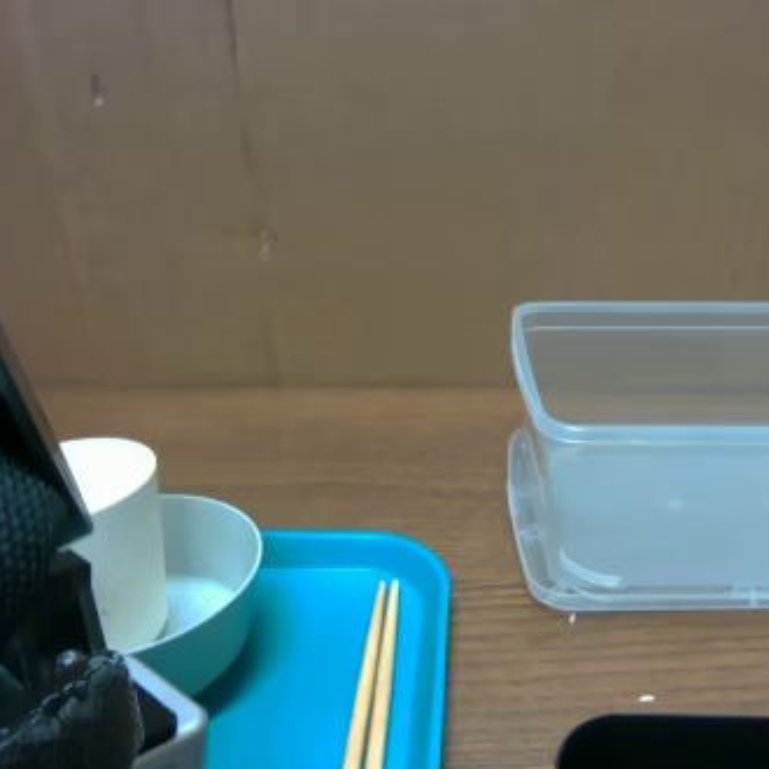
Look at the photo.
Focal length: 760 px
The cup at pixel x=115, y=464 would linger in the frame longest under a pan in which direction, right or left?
Left.

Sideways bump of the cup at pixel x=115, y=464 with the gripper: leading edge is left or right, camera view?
Left.

